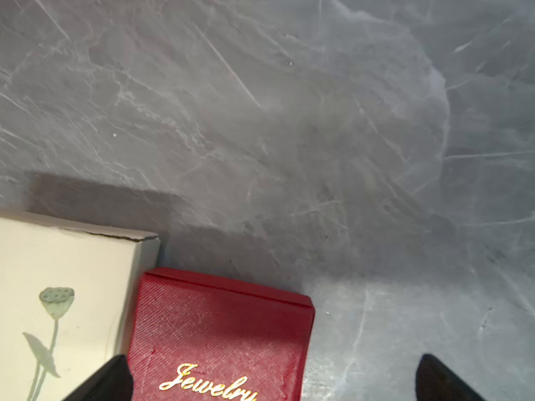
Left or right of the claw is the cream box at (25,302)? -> left
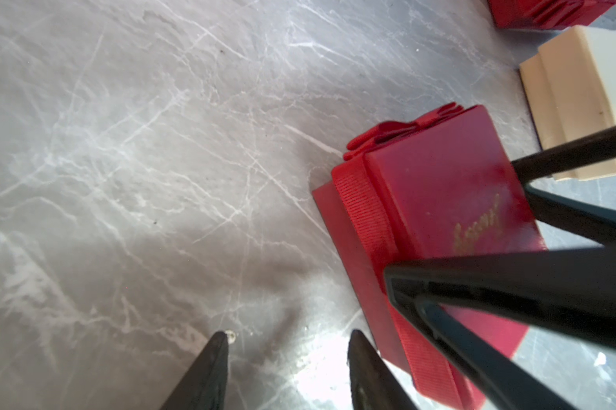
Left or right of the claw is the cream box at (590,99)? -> right
